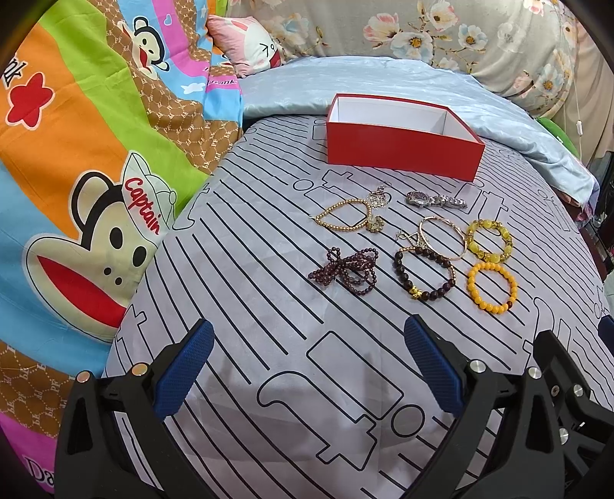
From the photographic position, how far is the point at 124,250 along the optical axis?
0.205m

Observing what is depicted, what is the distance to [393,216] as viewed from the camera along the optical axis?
0.250 meters

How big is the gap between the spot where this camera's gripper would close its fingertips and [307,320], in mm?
58

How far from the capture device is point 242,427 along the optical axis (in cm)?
12.9

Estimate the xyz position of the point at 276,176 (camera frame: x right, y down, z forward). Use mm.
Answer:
(-41, -99, 310)

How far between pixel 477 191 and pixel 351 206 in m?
0.200

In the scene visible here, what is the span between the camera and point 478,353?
14.4 cm

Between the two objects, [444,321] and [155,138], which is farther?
[155,138]

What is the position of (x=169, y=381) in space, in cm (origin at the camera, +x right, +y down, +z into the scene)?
(-4.9, 4.7, 6.4)

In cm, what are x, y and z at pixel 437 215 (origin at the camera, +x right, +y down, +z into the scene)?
(15.3, -4.0, 24.6)

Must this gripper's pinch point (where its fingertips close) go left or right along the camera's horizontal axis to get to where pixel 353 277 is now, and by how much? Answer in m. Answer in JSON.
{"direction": "right", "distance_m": 0.042}

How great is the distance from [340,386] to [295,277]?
0.103 meters

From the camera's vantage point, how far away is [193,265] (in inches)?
8.77

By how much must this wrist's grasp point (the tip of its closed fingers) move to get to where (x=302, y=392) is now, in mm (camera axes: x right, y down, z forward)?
(-3, 67, 16)

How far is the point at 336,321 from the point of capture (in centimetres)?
18.1

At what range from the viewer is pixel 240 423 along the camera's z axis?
0.131 meters

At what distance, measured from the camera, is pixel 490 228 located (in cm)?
22.9

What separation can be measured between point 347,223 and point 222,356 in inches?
7.01

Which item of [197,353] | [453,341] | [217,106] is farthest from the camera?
[217,106]

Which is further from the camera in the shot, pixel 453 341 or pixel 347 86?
pixel 347 86

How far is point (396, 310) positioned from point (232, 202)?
0.727 feet

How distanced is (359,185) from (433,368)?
0.811 ft

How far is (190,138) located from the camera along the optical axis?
1.327 ft

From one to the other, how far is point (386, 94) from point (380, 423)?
635 mm

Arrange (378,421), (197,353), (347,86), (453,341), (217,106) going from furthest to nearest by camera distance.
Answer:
(347,86) → (217,106) → (453,341) → (378,421) → (197,353)

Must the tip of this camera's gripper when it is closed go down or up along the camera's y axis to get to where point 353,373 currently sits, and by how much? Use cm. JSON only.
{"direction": "down", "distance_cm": 5.6}

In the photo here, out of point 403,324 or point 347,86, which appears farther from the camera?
point 347,86
